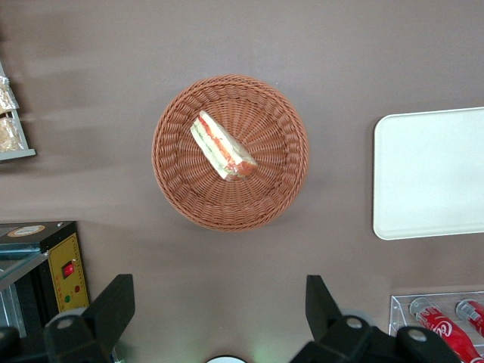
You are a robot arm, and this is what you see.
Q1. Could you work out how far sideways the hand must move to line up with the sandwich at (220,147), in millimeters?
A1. 26 millimeters left

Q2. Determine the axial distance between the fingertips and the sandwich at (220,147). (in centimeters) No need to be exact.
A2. 35 centimeters

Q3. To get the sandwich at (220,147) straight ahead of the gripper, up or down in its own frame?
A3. up

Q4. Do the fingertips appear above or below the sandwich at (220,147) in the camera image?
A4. below

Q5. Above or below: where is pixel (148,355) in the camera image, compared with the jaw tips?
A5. below

